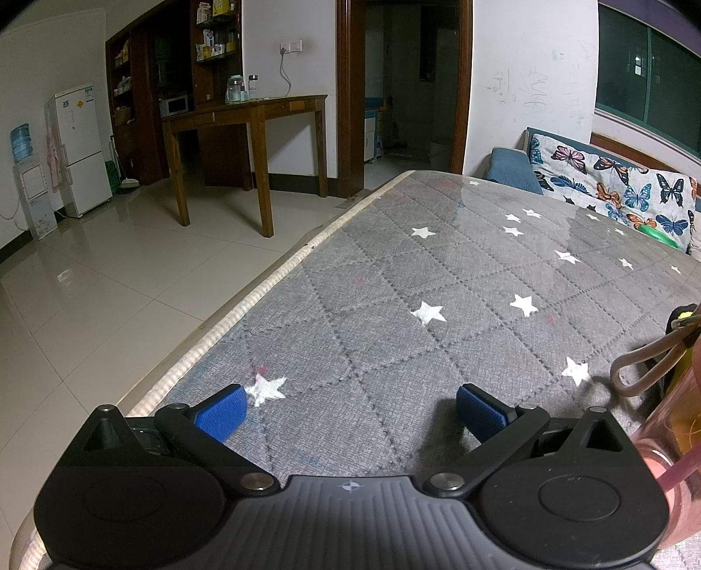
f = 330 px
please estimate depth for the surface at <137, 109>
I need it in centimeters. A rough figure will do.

227

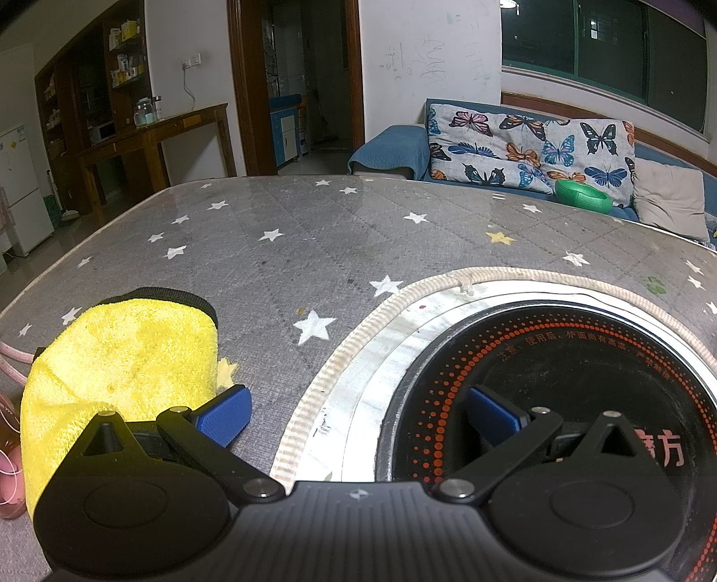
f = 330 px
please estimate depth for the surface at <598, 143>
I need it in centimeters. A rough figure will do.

119

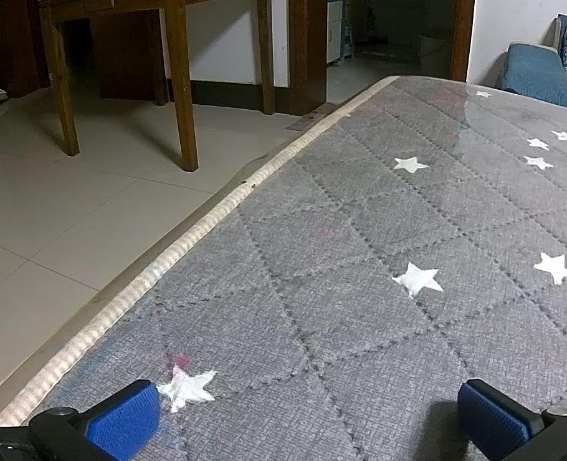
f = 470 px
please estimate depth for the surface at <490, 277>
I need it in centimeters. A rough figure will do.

20

